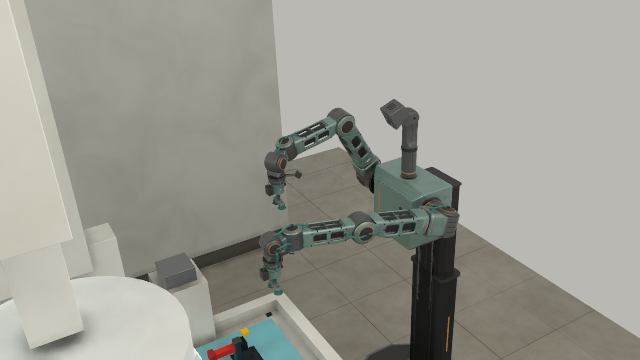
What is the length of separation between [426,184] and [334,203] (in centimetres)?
279.4

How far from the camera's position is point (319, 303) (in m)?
4.019

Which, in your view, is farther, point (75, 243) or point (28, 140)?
point (75, 243)

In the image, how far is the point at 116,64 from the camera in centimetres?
360.1

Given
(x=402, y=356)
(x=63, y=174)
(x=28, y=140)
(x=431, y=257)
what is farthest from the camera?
(x=402, y=356)

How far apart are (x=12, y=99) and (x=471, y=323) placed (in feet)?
11.442

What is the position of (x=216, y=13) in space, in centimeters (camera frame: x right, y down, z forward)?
(-64.3, -103.4, 379.1)

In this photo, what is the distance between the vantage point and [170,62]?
12.340 ft

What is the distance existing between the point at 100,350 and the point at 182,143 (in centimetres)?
291.4

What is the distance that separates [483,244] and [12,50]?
13.845 ft

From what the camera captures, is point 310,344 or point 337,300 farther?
point 337,300

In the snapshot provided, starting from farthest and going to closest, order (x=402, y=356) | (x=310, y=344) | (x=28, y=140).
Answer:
(x=402, y=356) → (x=310, y=344) → (x=28, y=140)

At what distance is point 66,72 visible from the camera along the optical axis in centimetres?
347.6

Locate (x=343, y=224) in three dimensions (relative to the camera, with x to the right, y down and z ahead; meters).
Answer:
(0.082, 0.156, 2.141)

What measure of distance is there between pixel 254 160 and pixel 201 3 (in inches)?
45.42

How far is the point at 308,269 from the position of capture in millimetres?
4361

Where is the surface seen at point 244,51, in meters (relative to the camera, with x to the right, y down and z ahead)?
(-0.493, -0.839, 3.983)

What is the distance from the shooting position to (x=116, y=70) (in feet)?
11.856

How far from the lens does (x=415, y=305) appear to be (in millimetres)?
2929

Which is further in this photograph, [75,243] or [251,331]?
[251,331]

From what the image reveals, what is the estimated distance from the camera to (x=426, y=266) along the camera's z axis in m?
2.763

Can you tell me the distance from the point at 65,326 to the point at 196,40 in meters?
2.865

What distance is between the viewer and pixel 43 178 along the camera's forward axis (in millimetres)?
749
